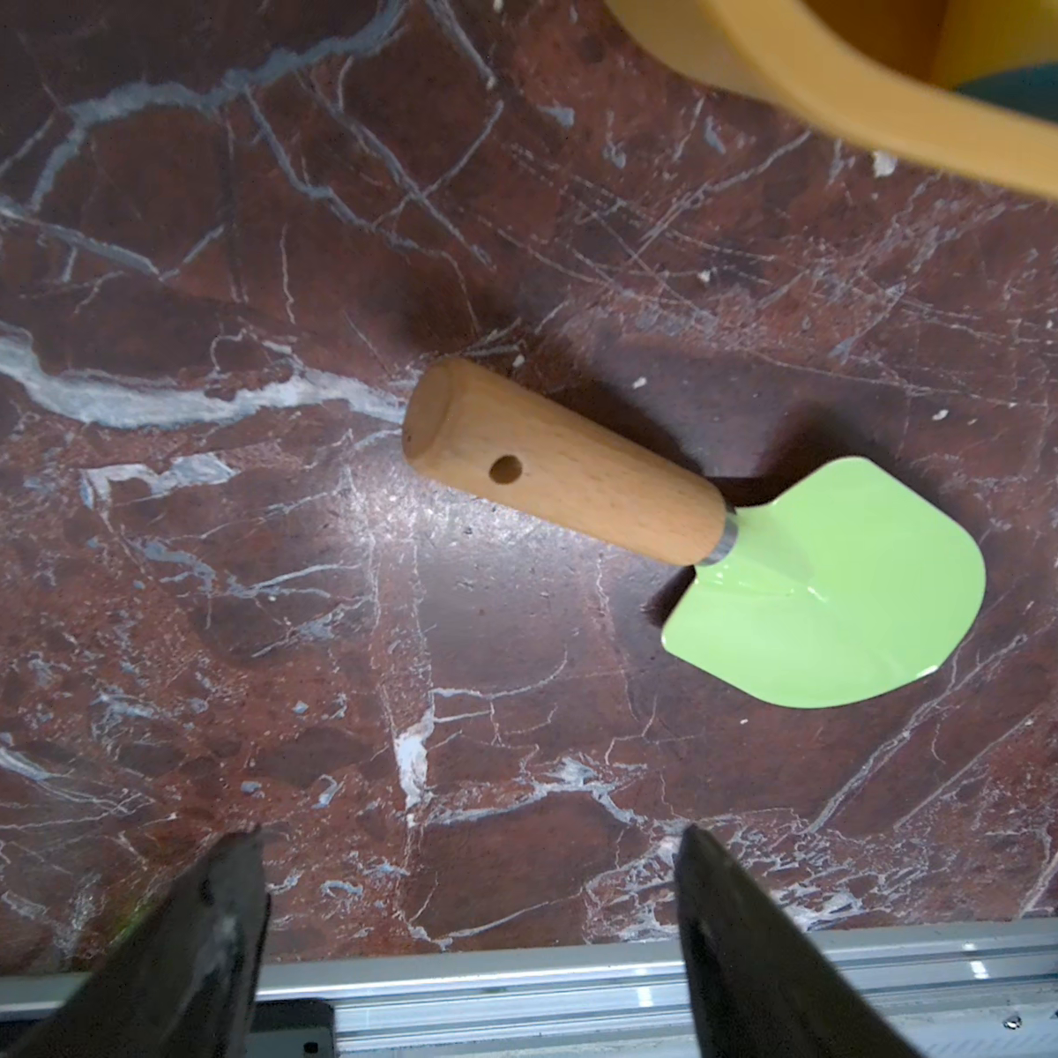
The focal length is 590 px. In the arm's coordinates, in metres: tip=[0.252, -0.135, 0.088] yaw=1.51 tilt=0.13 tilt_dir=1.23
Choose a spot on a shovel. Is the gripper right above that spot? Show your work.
Shovel: at (830, 604)
Going straight down, the gripper lands at: (431, 573)
Gap right in the image: about 0.118 m
Gap up in the image: about -0.015 m
Image right, in the arm's axes = (cos(yaw), sin(yaw)) = (cos(1.51), sin(1.51)) = (0.061, 0.998)
Image up, in the arm's axes = (-sin(yaw), cos(yaw)) = (-0.998, 0.061)
Move = gap right * image right + gap up * image up = 0.118 * (0.061, 0.998) + (-0.015) * (-0.998, 0.061) = (0.022, 0.117) m
Goal = tip + move = (0.252, -0.135) + (0.022, 0.117) = (0.274, -0.018) m
Length of the move = sqrt(0.022^2 + 0.117^2) = 0.119 m
Lined up (within 0.02 m)? 0.119 >= 0.02, so no
